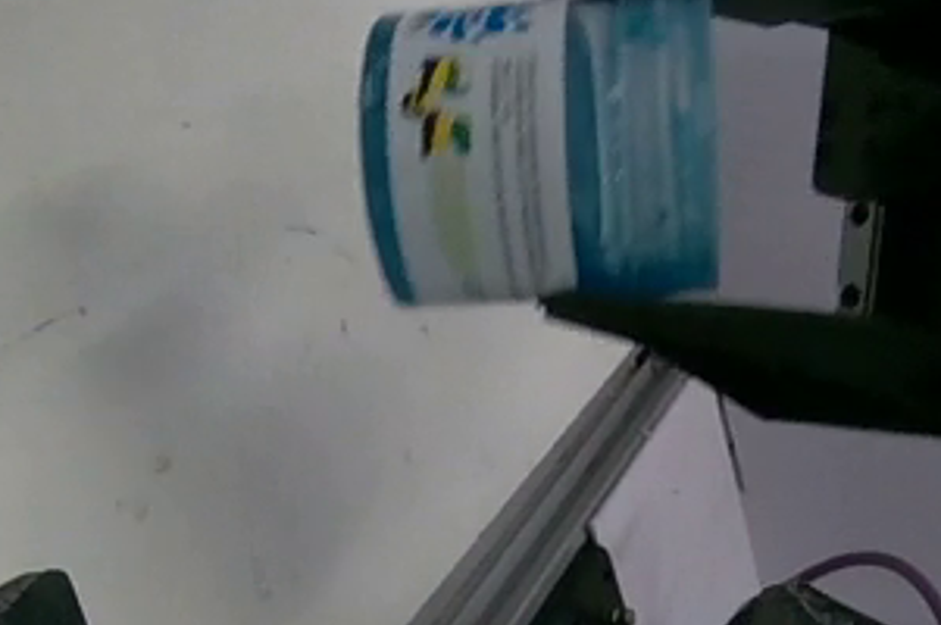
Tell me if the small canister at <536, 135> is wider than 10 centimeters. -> No
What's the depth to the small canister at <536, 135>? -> Roughly 23.9 centimeters.
